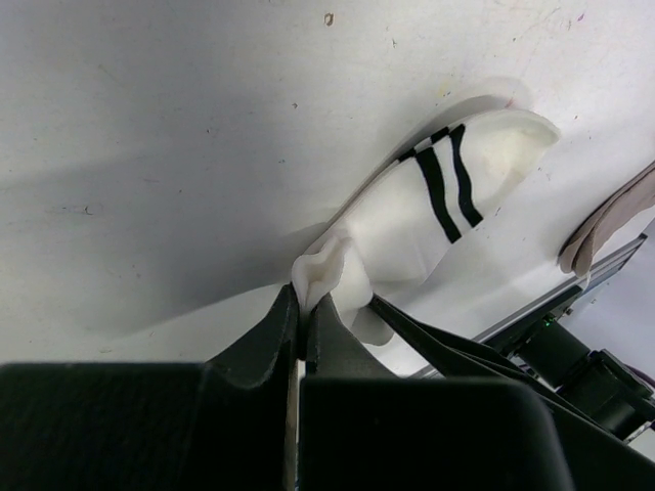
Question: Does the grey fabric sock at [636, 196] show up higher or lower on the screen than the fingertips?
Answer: higher

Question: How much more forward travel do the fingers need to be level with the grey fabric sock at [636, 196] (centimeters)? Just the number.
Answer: 20.0

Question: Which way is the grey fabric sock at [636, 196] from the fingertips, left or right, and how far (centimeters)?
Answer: 29.8 to the right

